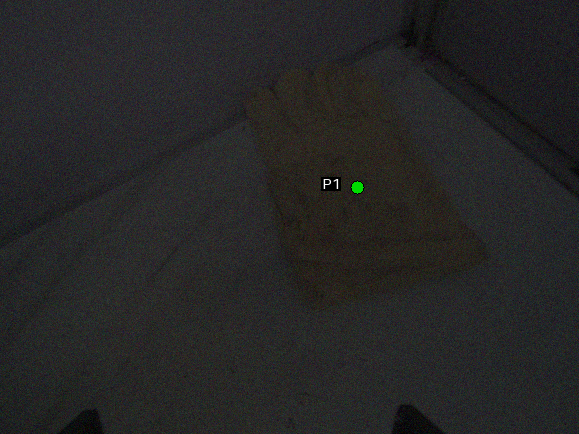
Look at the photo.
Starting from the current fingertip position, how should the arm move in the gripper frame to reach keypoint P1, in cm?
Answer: right by 9.6, up by 1.5 and forward by 19.9
